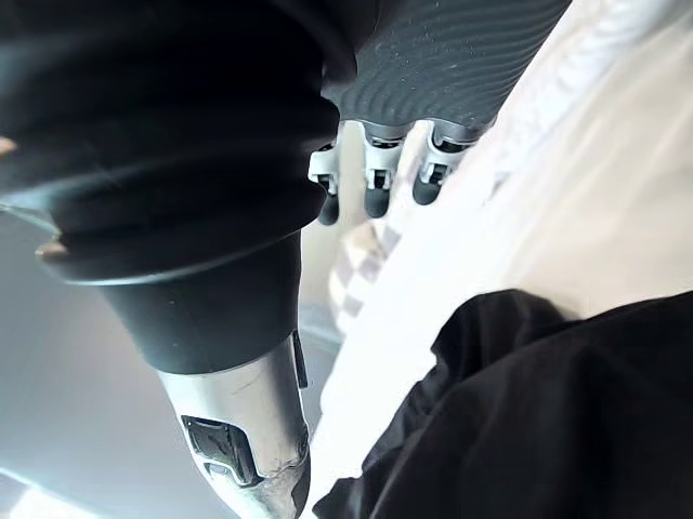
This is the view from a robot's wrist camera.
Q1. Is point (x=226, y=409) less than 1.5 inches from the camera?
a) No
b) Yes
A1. a

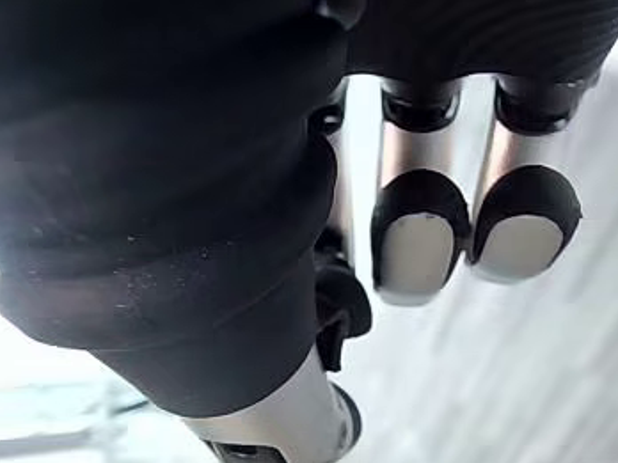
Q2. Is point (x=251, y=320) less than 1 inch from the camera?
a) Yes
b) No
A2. b

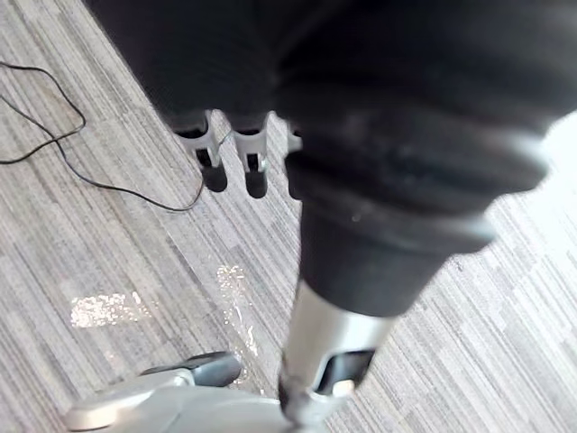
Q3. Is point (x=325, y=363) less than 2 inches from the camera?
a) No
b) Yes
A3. a

